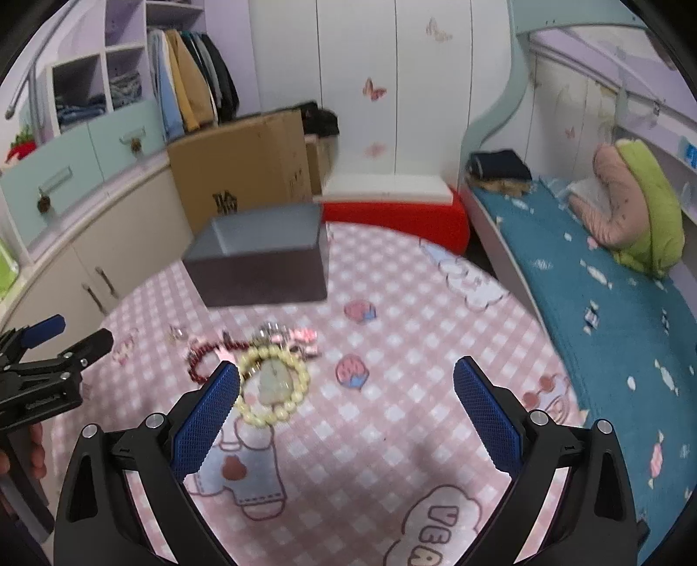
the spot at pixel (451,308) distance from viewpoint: 25.7 cm
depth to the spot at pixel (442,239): 130.0 cm
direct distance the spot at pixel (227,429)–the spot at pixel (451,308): 23.5 cm
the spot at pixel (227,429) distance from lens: 17.9 cm
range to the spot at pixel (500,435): 6.6 cm
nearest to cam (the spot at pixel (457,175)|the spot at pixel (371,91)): the spot at pixel (371,91)
